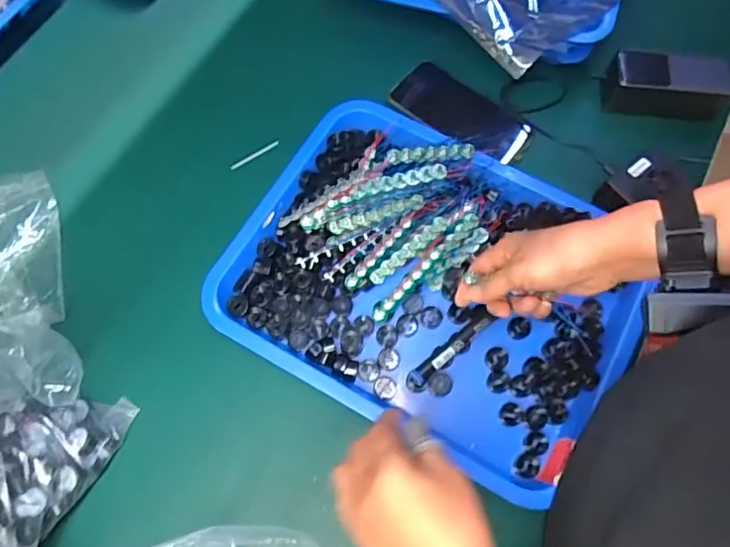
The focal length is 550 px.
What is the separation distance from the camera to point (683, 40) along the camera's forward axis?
759 millimetres

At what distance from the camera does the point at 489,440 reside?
51.4 centimetres

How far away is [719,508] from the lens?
230 mm

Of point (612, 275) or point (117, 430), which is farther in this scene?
point (117, 430)

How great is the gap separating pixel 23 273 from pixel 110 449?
0.20 m

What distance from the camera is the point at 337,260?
0.56 metres

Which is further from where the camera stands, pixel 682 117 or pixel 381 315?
pixel 682 117

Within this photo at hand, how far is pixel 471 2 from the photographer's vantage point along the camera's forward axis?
0.59 m

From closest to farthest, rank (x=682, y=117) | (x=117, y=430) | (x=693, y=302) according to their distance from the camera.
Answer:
(x=693, y=302), (x=117, y=430), (x=682, y=117)

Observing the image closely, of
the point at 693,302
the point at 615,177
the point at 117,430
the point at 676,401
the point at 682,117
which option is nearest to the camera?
the point at 676,401

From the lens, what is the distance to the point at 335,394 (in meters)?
0.50

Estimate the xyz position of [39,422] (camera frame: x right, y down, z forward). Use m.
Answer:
(-0.270, 0.124, 0.459)

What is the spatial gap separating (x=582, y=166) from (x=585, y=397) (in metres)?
0.26

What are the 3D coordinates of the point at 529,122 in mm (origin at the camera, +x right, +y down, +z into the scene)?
(190, -175, 640)

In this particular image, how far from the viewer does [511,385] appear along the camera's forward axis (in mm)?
532

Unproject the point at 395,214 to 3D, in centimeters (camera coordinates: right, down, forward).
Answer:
(3.0, -5.9, 55.1)

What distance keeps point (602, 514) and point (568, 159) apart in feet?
1.31

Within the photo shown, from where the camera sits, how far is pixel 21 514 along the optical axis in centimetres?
41.7

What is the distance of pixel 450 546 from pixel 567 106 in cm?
53.8

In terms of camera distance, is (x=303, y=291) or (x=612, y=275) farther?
(x=303, y=291)

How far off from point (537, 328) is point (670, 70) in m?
0.35

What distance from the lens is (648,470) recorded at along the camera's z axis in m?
0.30

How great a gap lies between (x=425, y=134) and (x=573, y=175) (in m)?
0.17
